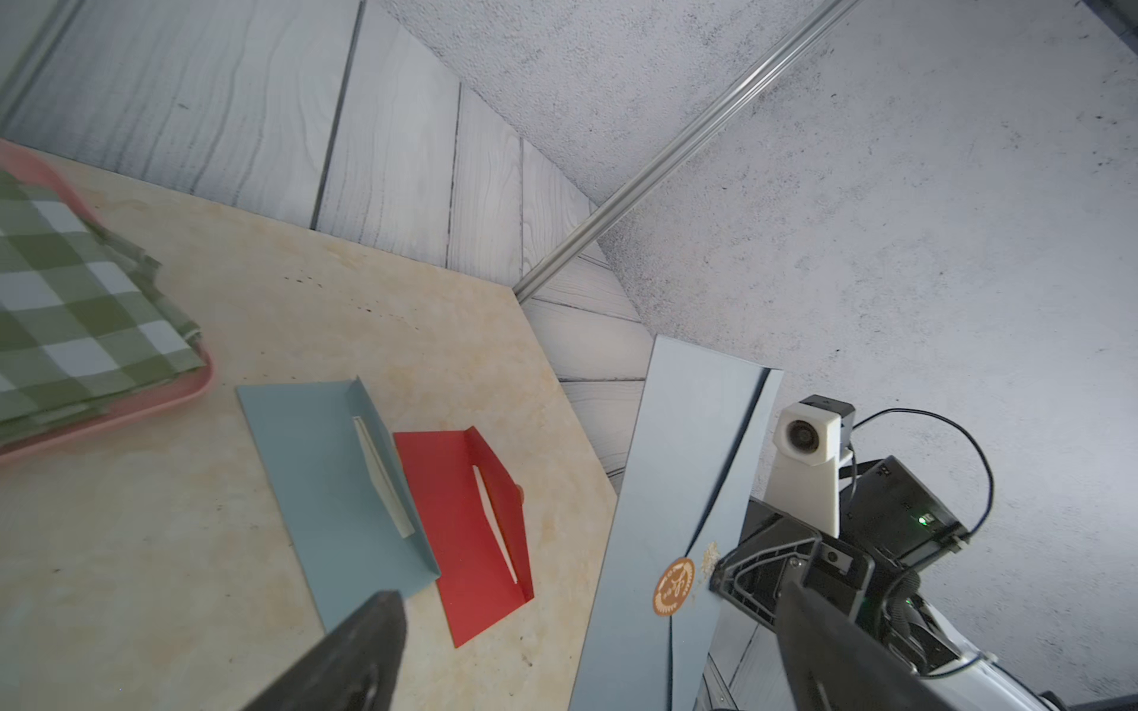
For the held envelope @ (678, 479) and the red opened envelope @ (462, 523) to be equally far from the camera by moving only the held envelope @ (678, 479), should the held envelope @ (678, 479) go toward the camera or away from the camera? away from the camera
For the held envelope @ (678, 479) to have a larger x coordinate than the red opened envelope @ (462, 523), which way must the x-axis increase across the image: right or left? right
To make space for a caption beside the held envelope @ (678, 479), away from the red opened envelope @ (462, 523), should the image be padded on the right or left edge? right
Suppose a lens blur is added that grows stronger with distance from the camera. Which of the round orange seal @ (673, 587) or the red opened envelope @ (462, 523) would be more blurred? the red opened envelope
